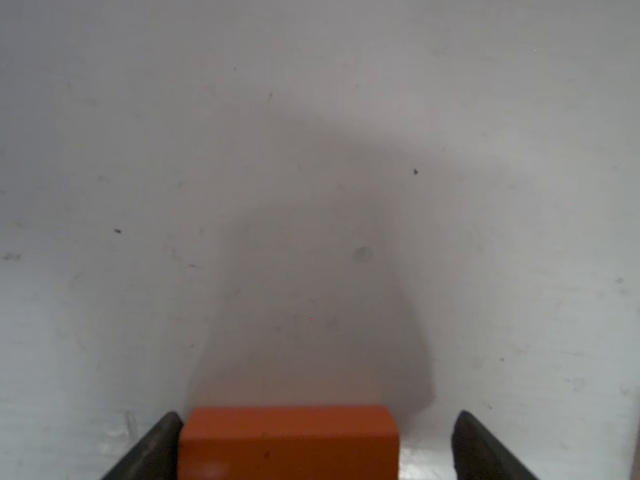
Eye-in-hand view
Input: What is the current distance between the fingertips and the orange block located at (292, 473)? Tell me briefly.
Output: roughly 1.2 centimeters
